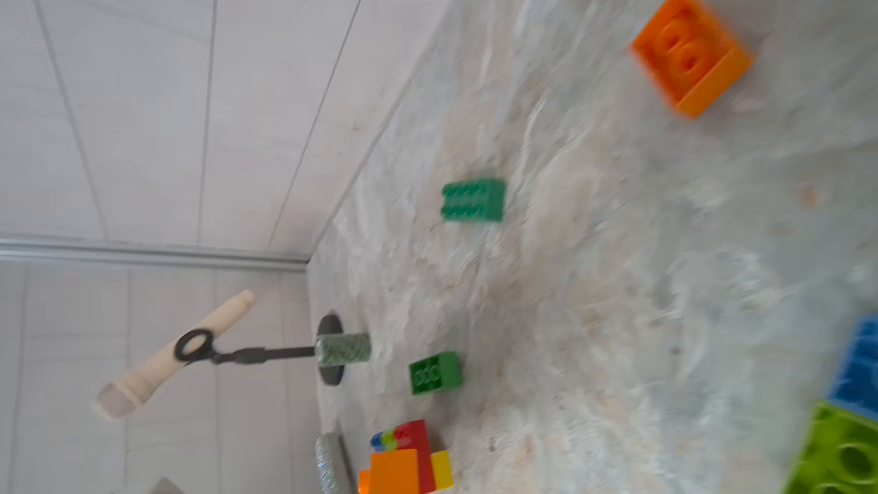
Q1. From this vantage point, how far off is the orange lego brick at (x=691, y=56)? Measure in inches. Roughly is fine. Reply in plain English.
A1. The orange lego brick at (x=691, y=56) sits 8 in from the camera.

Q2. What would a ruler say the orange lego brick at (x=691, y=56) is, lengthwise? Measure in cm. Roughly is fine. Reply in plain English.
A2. The actual length of the orange lego brick at (x=691, y=56) is close to 5 cm.

